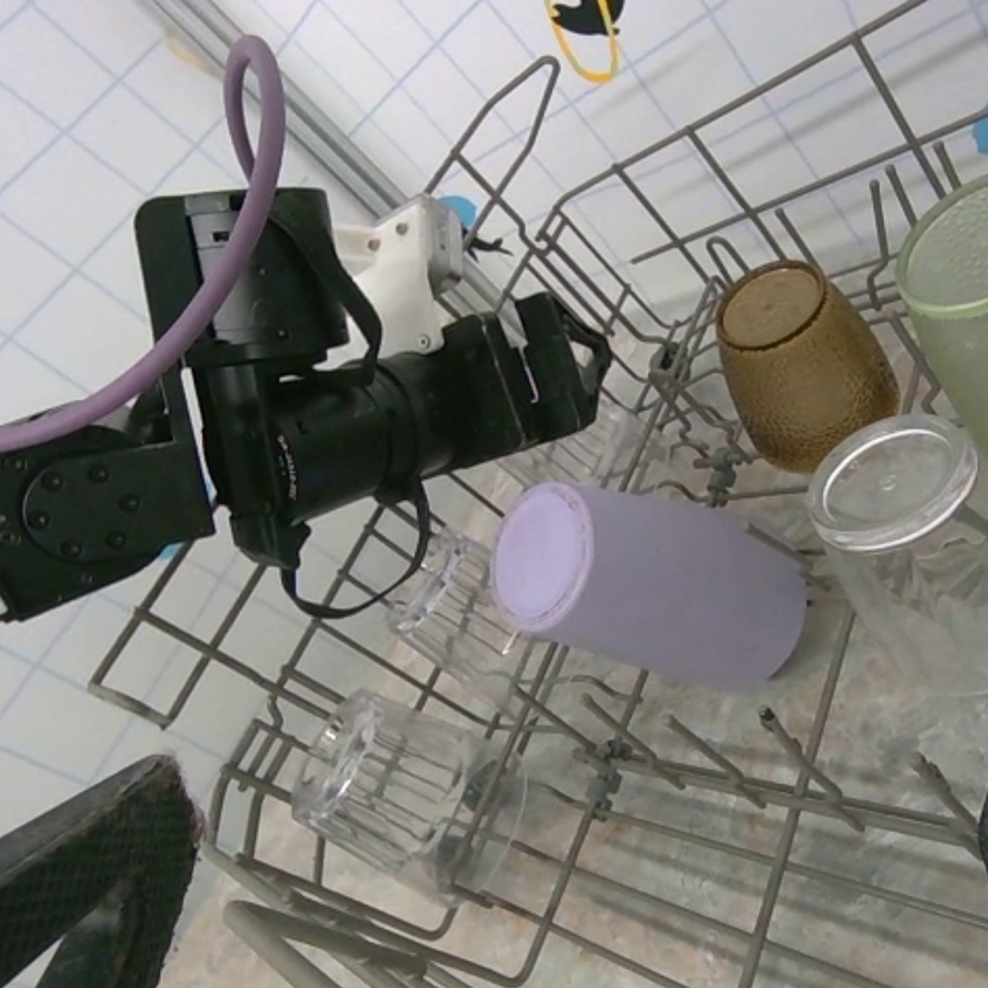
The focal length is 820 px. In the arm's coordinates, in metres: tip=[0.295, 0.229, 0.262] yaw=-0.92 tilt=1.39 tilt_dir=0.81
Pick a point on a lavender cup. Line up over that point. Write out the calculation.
Lavender cup: at (655, 586)
Where the gripper would land: below the picture
Offset right in the picture ≈ -0.072 m
Offset up in the picture ≈ 0.176 m
Picture right, in the arm's axes = (cos(yaw), sin(yaw)) = (cos(-0.92), sin(-0.92)) = (0.606, -0.796)
Picture up, in the arm's axes = (-sin(yaw), cos(yaw)) = (0.796, 0.606)
Move = offset right · picture right + offset up · picture up = -0.072 · (0.606, -0.796) + 0.176 · (0.796, 0.606) = (0.096, 0.164) m
Target = tip + move = (0.295, 0.229) + (0.096, 0.164) = (0.391, 0.393) m
Length of the move = √(0.096² + 0.164²) = 0.190 m
Lined up to begin with (within 0.02 m)? 0.190 ≥ 0.02, so no
